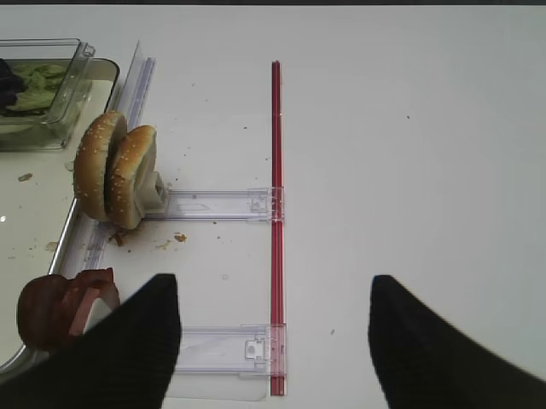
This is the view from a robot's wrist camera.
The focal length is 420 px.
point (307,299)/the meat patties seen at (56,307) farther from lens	Point (307,299)
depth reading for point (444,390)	0.07 m
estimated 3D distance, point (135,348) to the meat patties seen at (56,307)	0.24 m
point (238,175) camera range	0.43 m
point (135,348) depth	0.09 m
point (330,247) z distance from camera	0.38 m
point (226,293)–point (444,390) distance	0.30 m
